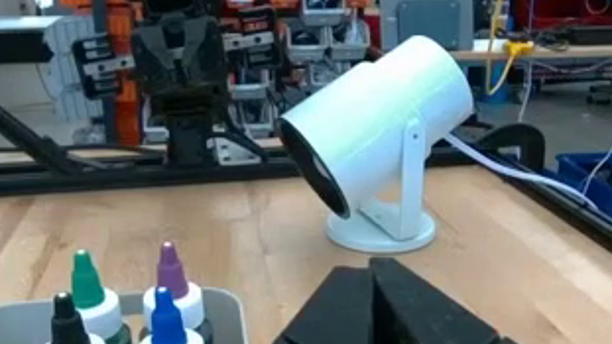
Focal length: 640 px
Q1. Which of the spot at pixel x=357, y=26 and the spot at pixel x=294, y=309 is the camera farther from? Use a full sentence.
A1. From the camera's viewpoint, the farther of the spot at pixel x=357, y=26 and the spot at pixel x=294, y=309 is the spot at pixel x=357, y=26.

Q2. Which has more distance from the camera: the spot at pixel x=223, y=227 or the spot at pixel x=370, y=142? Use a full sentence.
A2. Of the spot at pixel x=370, y=142 and the spot at pixel x=223, y=227, the more remote from the camera is the spot at pixel x=223, y=227.

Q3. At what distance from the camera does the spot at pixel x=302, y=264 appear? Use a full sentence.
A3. The camera is separated from the spot at pixel x=302, y=264 by 0.544 m.

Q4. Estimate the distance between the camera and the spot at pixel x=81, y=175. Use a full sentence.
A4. The spot at pixel x=81, y=175 sits 0.724 m from the camera.

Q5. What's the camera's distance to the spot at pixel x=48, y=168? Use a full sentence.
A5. The distance from the camera to the spot at pixel x=48, y=168 is 0.729 m.

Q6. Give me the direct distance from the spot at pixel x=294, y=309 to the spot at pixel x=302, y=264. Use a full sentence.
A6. The real-world distance between the spot at pixel x=294, y=309 and the spot at pixel x=302, y=264 is approximately 0.074 m.

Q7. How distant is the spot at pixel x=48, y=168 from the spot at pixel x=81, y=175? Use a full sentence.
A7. The direct distance between the spot at pixel x=81, y=175 and the spot at pixel x=48, y=168 works out to 0.042 m.

